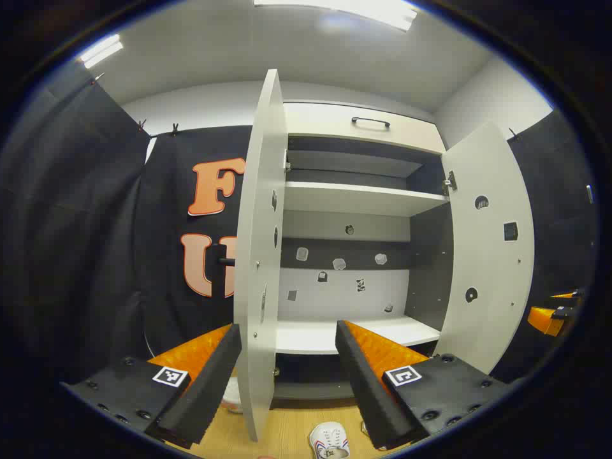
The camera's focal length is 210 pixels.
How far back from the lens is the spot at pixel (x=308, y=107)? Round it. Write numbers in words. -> Fifty-four centimetres
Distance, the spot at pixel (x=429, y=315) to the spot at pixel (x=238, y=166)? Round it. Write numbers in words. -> One hundred five centimetres
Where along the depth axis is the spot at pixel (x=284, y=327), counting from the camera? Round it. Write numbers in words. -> Fifty-four centimetres
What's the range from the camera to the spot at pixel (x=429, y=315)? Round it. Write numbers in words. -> Fifty-two centimetres
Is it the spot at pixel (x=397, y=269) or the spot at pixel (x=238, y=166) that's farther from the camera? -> The spot at pixel (x=238, y=166)
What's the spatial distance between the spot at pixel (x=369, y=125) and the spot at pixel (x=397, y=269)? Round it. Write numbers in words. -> Sixty-one centimetres
